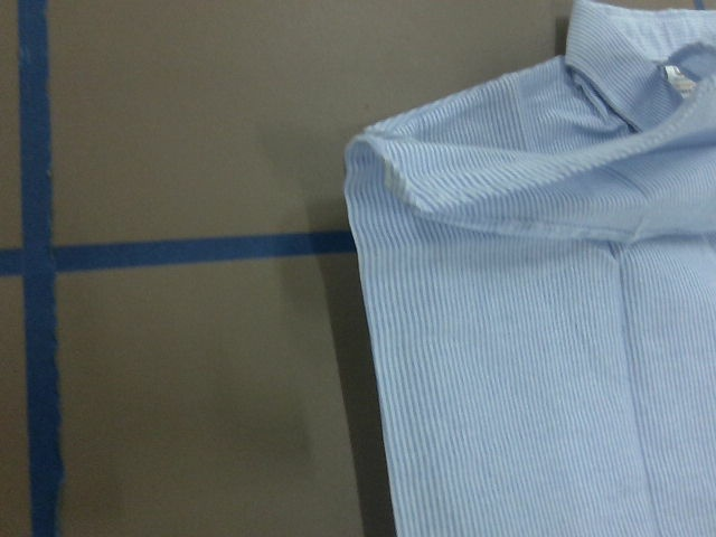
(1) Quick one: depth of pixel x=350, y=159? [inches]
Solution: Approximately 8 in.
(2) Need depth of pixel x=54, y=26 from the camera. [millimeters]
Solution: Approximately 196 mm.
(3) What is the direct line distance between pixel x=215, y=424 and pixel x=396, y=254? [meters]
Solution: Approximately 0.09 m.
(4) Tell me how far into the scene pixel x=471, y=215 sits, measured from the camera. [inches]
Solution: Approximately 9 in.
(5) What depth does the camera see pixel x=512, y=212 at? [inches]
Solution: Approximately 9 in.
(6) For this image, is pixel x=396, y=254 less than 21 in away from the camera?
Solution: Yes.
